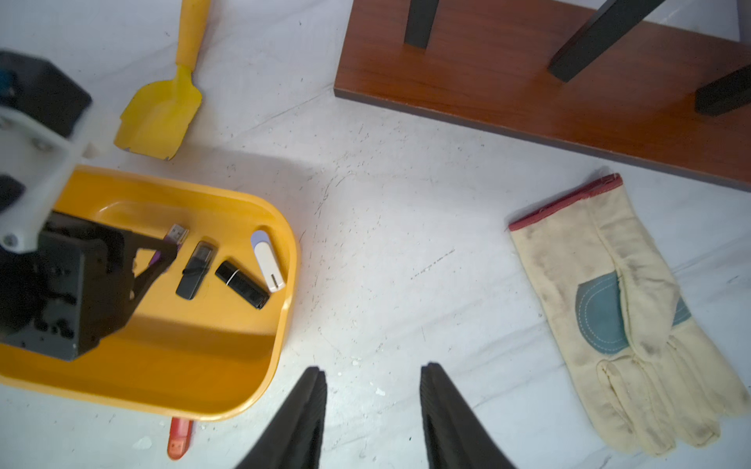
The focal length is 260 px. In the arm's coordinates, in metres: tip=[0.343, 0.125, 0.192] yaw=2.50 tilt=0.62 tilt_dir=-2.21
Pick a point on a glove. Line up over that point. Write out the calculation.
Glove: at (655, 380)
Spot straight below the gripper: (373, 311)
Offset right in the picture ≈ 0.278 m
Offset up in the picture ≈ -0.060 m
Picture right, in the arm's axes = (cos(yaw), sin(yaw)) = (cos(2.50), sin(2.50)) = (-0.801, 0.598)
Picture up, in the arm's axes = (-sin(yaw), cos(yaw)) = (-0.598, -0.801)
Move = offset right · picture right + offset up · picture up = 0.278 · (-0.801, 0.598) + (-0.060) · (-0.598, -0.801) = (-0.187, 0.214) m
Goal = tip + move = (0.343, 0.125) + (-0.187, 0.214) = (0.156, 0.339) m
Distance to move = √((-0.187)² + 0.214²) = 0.284 m
Lined up already (within 0.02 m)? 0.284 ≥ 0.02, so no
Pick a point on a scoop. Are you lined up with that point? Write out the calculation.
Scoop: at (160, 111)
Spot straight below the gripper: (373, 311)
Offset right in the picture ≈ -0.233 m
Offset up in the picture ≈ 0.198 m
Picture right, in the arm's axes = (cos(yaw), sin(yaw)) = (cos(2.50), sin(2.50)) = (-0.801, 0.598)
Picture up, in the arm's axes = (-sin(yaw), cos(yaw)) = (-0.598, -0.801)
Move = offset right · picture right + offset up · picture up = -0.233 · (-0.801, 0.598) + 0.198 · (-0.598, -0.801) = (0.068, -0.298) m
Goal = tip + move = (0.343, 0.125) + (0.068, -0.298) = (0.411, -0.173) m
Distance to move = √(0.068² + (-0.298)²) = 0.306 m
Lined up (within 0.02 m)? 0.306 ≥ 0.02, so no
